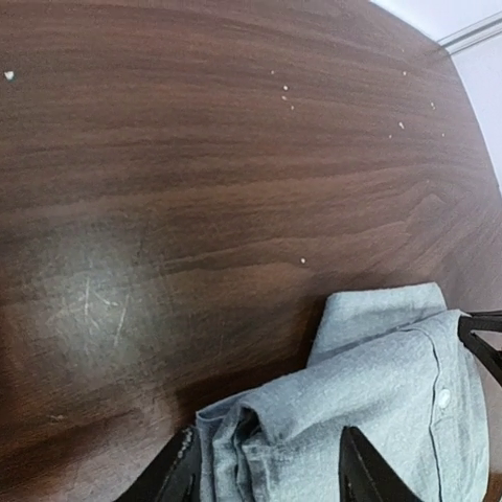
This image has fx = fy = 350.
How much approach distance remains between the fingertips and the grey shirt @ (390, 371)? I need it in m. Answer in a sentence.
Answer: Along the tool axis, the grey shirt @ (390, 371) sits beyond the tool tip by 0.06 metres.
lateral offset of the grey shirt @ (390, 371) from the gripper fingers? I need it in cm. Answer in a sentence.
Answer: With respect to the gripper tips, the lateral displacement of the grey shirt @ (390, 371) is 6 centimetres to the right.
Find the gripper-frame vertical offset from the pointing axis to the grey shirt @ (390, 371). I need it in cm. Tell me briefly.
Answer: It's 3 centimetres down.
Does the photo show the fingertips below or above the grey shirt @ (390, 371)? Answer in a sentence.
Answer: The fingertips appear below the grey shirt @ (390, 371) in the photo.
